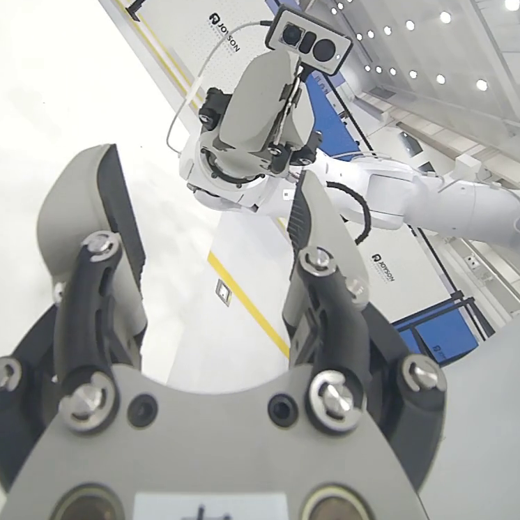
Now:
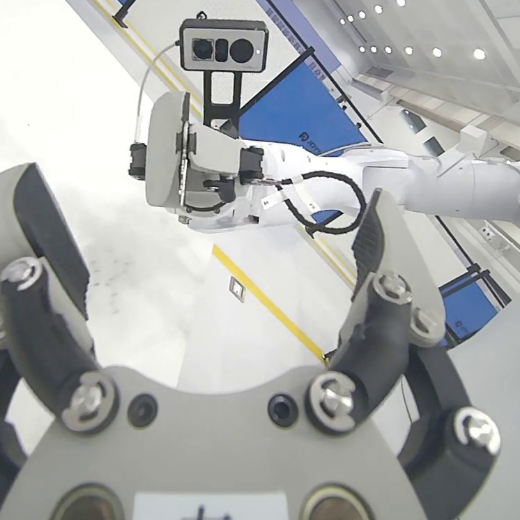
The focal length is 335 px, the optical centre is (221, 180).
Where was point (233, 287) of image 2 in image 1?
[219, 290]
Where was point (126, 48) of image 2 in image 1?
[137, 41]
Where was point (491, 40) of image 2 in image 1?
[494, 73]
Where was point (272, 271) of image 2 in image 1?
[258, 278]
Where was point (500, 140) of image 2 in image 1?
[494, 172]
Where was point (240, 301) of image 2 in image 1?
[226, 304]
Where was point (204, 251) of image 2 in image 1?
[203, 249]
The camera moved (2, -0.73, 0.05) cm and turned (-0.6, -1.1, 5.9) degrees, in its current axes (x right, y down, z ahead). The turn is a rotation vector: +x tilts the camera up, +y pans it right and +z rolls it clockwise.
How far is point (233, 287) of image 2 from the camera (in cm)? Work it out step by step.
Same point in image 1: (219, 290)
Lens distortion: small
Corrected for the turn = (219, 290) rotated by (0.6, 1.1, -5.9) degrees = (237, 285)
Parallax in x = 237 - 233 = 4 px, too small to triangulate
Depth by eye ≈ 200.0 cm
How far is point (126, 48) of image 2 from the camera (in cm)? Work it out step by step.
Same point in image 1: (137, 41)
Lens distortion: small
Corrected for the turn = (137, 41) rotated by (0.6, 1.1, -5.9) degrees = (129, 47)
Parallax in x = 129 - 126 = 3 px, too small to triangulate
Depth by eye ≈ 303.6 cm
